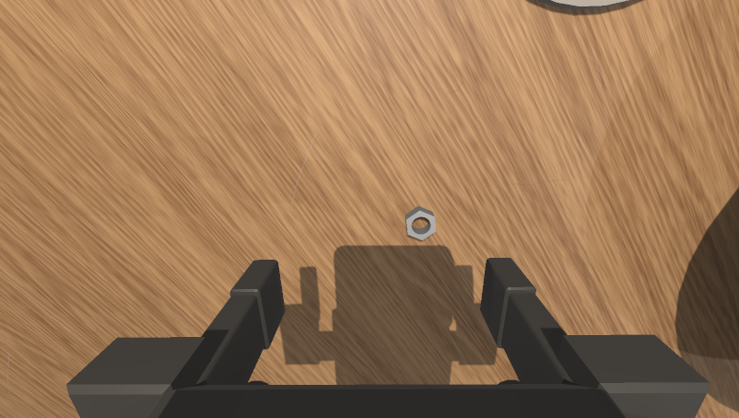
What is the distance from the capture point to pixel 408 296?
0.518ft

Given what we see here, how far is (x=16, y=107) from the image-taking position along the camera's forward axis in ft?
0.45

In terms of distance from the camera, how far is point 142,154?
0.459ft

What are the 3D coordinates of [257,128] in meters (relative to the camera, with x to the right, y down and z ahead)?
(-0.049, -0.035, 0.133)

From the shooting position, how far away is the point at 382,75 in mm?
123

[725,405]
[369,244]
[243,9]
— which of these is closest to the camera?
[243,9]

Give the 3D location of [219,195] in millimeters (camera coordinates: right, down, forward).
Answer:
(-71, -6, 145)

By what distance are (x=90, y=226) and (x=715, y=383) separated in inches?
13.62

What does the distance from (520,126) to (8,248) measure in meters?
0.26

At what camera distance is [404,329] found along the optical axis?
16.5 cm

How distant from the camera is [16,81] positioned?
13.2cm

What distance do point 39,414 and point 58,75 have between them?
222mm

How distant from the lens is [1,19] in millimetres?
124

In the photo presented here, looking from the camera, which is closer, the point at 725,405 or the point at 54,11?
the point at 54,11

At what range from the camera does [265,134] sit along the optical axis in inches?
5.26

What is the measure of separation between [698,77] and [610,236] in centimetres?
7.1

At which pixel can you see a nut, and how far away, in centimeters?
(424, 230), 14.1 centimeters

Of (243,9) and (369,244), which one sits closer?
(243,9)
